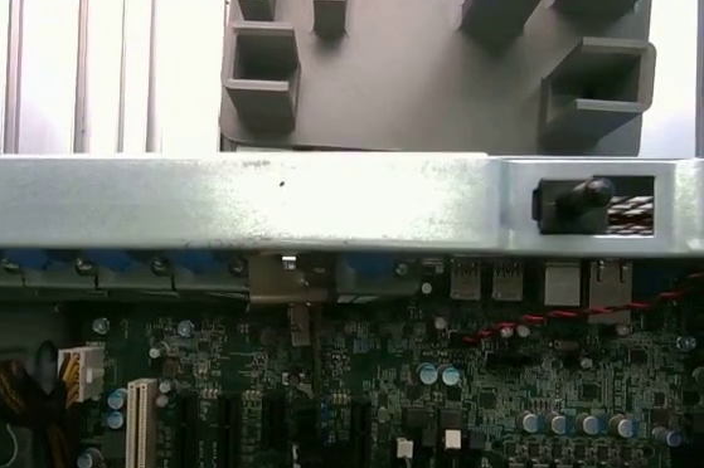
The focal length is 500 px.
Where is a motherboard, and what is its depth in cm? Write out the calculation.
Position in the image: (335, 398)
Endpoints: (80, 410), (695, 406)
Apparent span = sqrt((695 - 80)^2 + (410 - 406)^2) = 615 px
Actual span: about 28.4 cm
Depth = focal length * actual span / apparent span = 500 * 28.4 / 615 = 23.1 cm
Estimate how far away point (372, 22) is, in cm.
24.8
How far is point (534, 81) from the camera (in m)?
0.243
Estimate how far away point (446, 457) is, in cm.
21.7
